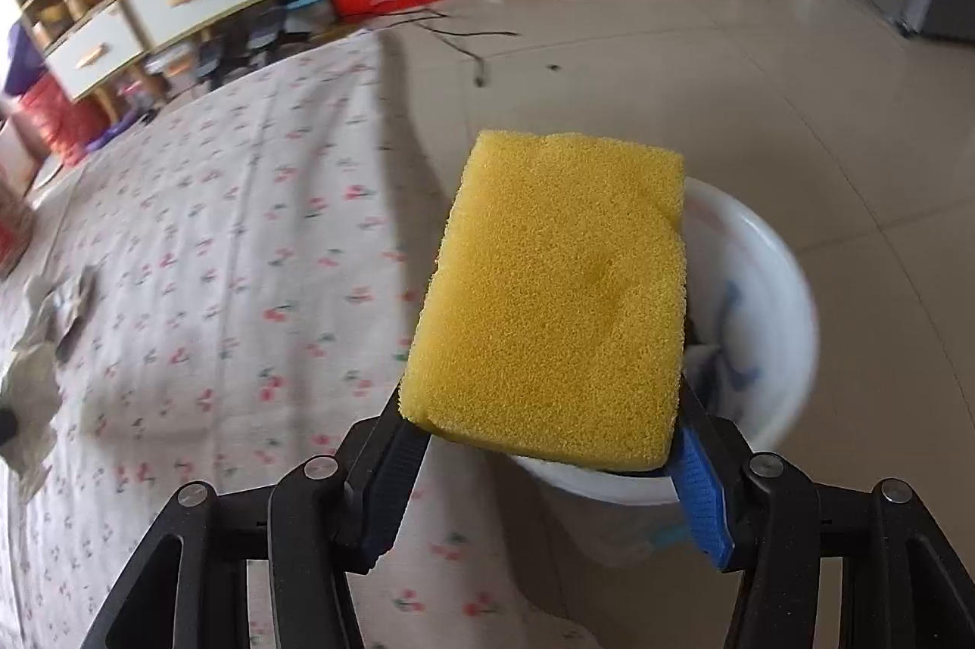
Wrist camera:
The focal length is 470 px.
- will need to grip the yellow sponge, how wide is it
Round it.
- I'd put it at 0.06 m.
- The white bin — depth? Round it.
- It's about 0.27 m away.
- How far from the camera would you say the yellow sponge is? Round it.
- 0.10 m, roughly.
